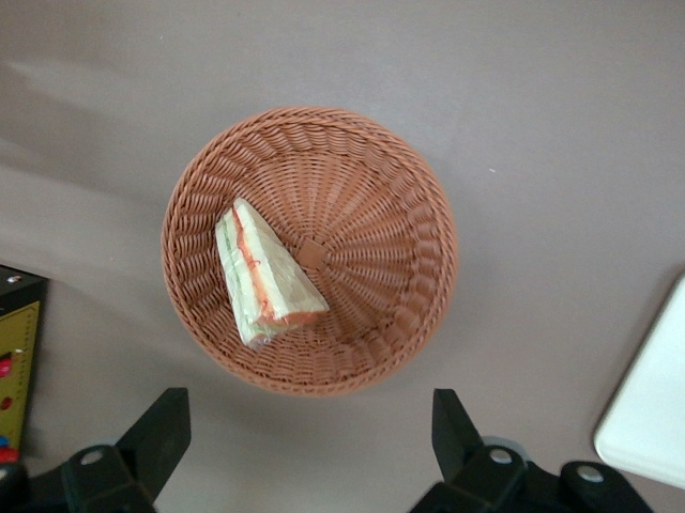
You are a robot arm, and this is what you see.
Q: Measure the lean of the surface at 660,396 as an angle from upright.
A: Approximately 89°
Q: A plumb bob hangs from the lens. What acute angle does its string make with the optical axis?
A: Approximately 12°
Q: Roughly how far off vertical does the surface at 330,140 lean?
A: Approximately 30°
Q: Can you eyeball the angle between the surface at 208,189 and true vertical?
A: Approximately 30°
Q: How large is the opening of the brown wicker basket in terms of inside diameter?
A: Approximately 27.4cm
